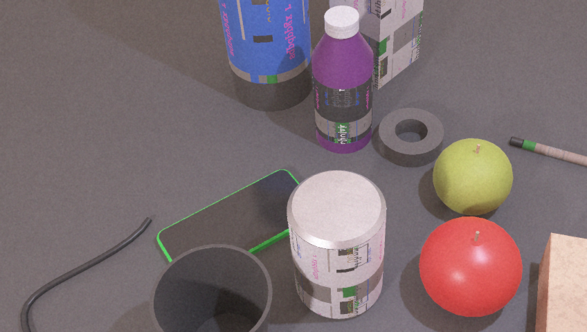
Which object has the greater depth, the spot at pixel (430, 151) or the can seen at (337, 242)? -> the spot at pixel (430, 151)
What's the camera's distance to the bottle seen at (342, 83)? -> 0.621 m
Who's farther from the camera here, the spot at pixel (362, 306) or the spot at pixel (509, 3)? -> the spot at pixel (509, 3)
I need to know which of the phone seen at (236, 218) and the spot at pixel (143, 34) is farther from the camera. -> the spot at pixel (143, 34)
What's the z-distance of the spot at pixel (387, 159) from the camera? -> 0.683 m
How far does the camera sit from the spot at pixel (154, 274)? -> 0.614 m
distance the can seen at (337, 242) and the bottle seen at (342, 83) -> 0.183 m
